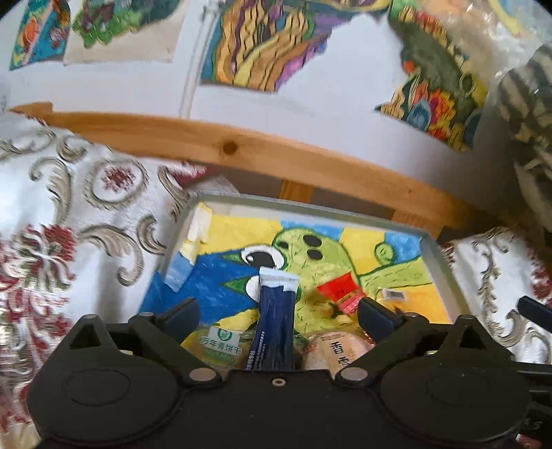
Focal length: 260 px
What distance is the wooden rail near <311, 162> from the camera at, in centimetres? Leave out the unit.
34.9

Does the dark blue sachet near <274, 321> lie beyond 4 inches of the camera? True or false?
true

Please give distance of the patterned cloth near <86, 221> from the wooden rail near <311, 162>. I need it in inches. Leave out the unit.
11.3

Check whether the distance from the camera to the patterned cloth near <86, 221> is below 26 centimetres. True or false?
true

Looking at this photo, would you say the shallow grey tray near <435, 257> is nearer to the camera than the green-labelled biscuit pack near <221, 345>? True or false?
false

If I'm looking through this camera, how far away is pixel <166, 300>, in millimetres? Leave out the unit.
215

